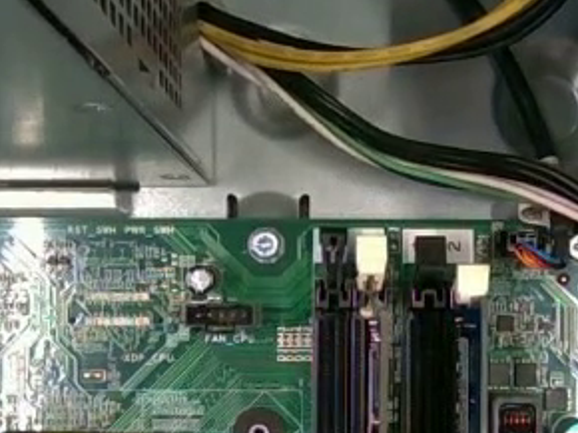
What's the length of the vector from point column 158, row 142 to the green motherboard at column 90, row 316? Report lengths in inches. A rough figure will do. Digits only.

2

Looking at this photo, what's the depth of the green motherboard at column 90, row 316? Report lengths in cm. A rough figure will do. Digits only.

19

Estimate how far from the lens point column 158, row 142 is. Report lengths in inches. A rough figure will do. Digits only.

6

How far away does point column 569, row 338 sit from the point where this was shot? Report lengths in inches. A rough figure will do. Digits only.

7

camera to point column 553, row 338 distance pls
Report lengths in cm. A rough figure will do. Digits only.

18

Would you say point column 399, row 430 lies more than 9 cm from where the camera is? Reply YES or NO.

YES

